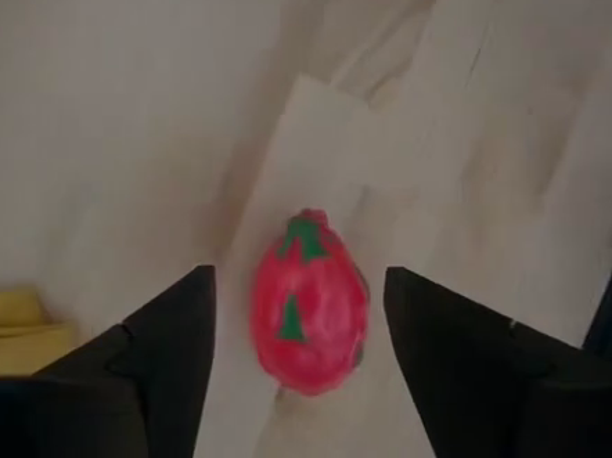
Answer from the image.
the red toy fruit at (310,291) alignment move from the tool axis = right: 0.8cm, down: 2.6cm
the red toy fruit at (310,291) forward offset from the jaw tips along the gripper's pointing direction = 4.5cm
